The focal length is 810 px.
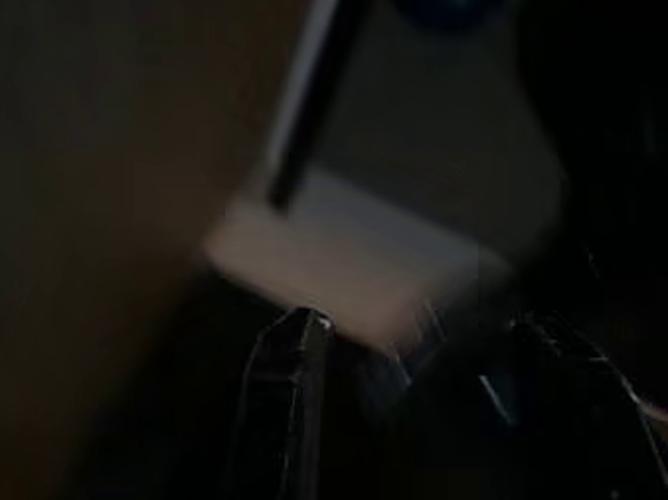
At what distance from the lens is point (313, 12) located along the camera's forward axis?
39.64 inches

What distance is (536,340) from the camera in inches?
4.08

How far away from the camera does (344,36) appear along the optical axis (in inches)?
39.72

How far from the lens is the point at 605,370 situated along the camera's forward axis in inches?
3.78

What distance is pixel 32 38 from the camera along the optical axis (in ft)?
1.012

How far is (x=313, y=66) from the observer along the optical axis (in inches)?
41.13
